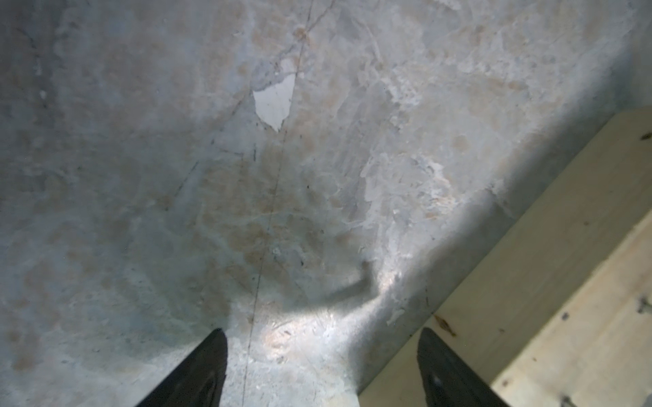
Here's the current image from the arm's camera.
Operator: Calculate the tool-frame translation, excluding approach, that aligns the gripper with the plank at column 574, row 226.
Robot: 11.0 cm right / 3.7 cm up
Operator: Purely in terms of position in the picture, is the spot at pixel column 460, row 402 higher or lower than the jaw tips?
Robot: lower
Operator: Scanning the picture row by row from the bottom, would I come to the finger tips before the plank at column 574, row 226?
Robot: yes
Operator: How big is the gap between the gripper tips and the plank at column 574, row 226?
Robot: 11.8 cm
